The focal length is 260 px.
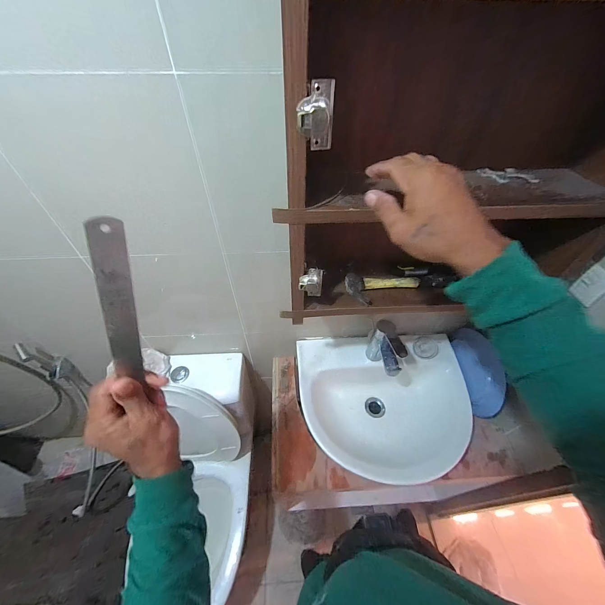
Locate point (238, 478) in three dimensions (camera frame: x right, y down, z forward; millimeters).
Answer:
(-217, 598, 900)

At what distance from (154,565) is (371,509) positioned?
1.126 m

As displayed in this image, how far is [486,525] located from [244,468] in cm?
95.2

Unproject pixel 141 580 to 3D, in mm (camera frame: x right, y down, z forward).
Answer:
(-168, 290, 275)

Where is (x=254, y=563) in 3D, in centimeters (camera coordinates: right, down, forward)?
(-18.5, 99.9, 101.1)

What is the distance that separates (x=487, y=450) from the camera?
26.61 inches

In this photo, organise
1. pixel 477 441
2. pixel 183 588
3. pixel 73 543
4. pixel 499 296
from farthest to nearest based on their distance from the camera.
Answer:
pixel 73 543 > pixel 477 441 > pixel 183 588 > pixel 499 296

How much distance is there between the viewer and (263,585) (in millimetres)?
959

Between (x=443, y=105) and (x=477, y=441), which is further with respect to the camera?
(x=477, y=441)

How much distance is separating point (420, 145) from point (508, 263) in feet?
0.934

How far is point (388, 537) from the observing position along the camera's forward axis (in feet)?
1.571

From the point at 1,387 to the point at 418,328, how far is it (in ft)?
5.366

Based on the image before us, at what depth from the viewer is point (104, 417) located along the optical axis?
28.0 cm

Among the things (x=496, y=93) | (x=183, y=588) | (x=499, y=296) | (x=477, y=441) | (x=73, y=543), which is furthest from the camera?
(x=73, y=543)

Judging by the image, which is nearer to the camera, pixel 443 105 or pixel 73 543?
pixel 443 105

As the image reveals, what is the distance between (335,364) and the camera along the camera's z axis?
810 mm

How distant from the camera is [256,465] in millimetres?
1228

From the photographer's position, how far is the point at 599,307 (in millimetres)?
476

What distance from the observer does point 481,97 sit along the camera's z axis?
37.5cm

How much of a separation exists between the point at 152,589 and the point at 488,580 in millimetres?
1261

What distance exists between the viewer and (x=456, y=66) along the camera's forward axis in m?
0.353

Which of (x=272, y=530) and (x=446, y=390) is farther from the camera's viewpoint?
(x=272, y=530)

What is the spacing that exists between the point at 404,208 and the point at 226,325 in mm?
869
